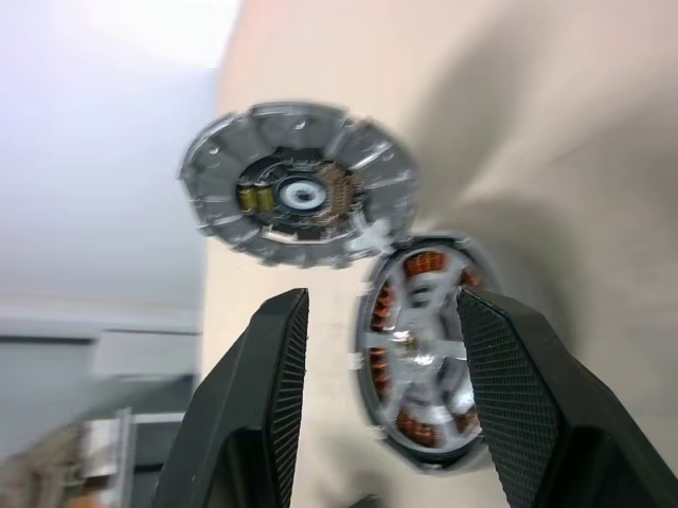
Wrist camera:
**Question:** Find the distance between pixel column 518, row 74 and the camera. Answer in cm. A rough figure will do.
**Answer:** 17 cm

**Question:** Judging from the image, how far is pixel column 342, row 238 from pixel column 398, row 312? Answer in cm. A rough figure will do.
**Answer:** 4 cm

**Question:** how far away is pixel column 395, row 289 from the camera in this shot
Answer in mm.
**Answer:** 168 mm

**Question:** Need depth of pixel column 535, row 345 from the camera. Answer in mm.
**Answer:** 72 mm

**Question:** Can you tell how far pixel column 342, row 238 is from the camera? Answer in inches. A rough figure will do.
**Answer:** 7 in

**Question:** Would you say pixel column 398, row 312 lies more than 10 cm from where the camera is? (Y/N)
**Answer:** Y

